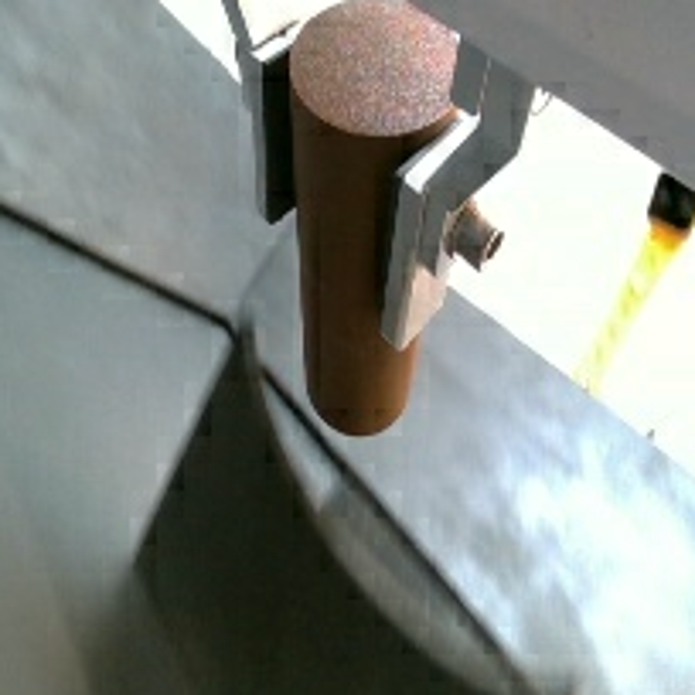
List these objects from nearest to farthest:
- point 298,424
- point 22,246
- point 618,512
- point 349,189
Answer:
point 349,189, point 22,246, point 618,512, point 298,424

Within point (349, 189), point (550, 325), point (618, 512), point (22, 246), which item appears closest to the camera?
point (349, 189)

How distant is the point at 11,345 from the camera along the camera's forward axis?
22.8cm

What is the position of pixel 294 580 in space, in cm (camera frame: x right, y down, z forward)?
(-1.5, 4.8, 14.5)

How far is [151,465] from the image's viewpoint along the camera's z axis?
233mm

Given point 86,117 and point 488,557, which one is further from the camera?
point 86,117

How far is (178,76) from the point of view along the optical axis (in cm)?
48.2

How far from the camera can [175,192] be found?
464 mm

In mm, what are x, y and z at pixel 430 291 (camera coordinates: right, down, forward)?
(21, -11, 141)

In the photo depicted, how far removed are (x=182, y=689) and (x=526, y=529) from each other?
0.280 m

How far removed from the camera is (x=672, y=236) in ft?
1.614

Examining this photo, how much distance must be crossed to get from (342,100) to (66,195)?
0.324 meters

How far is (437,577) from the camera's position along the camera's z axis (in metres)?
0.355

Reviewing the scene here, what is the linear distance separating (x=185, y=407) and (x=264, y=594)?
0.177m

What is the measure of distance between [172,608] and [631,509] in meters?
0.336

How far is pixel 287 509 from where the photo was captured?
0.492ft

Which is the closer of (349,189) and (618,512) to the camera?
(349,189)

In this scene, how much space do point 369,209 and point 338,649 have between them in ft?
0.274

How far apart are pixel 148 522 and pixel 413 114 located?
14.9 cm

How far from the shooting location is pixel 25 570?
0.144 metres

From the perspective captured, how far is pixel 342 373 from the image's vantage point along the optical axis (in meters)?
0.174

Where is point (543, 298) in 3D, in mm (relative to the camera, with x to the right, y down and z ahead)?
(218, -41, 611)

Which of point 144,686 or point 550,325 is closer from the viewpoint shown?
point 144,686
